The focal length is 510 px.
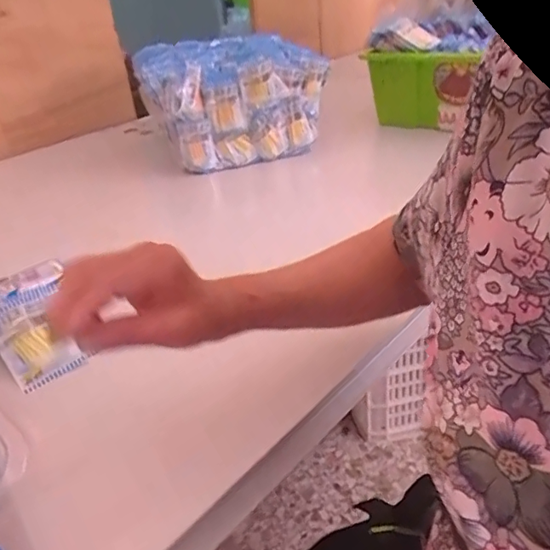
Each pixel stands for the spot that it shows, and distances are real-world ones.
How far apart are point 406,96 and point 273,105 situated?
32.7 centimetres

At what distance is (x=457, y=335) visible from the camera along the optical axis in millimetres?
278

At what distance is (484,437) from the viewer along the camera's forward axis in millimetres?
240

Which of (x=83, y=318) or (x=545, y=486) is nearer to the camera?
(x=545, y=486)

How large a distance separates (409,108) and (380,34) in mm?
165

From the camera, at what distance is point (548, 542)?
0.693 ft

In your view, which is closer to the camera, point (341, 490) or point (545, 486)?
point (545, 486)

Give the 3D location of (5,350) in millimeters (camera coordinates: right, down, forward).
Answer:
(-282, 79, 534)

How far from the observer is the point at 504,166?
0.811 feet

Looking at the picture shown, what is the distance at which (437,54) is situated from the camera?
104.9cm

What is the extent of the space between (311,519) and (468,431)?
0.901 metres

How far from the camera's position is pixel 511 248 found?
0.241 meters

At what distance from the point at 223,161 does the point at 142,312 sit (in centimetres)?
73.8

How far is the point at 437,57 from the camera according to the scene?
1050mm

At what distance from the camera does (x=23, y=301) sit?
1.824ft

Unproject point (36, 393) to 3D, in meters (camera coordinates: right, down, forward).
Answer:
(-0.232, 0.115, 0.495)

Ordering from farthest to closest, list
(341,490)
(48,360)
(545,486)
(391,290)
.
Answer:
(341,490) > (48,360) > (391,290) > (545,486)

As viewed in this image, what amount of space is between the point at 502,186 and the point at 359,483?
1004mm

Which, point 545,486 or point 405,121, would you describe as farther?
point 405,121

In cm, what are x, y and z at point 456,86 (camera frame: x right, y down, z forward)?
(35.5, -36.9, 99.6)

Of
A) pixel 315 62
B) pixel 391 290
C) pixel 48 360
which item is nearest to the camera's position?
pixel 391 290

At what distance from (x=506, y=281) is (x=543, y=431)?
6.8cm

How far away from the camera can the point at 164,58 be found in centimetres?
115.9
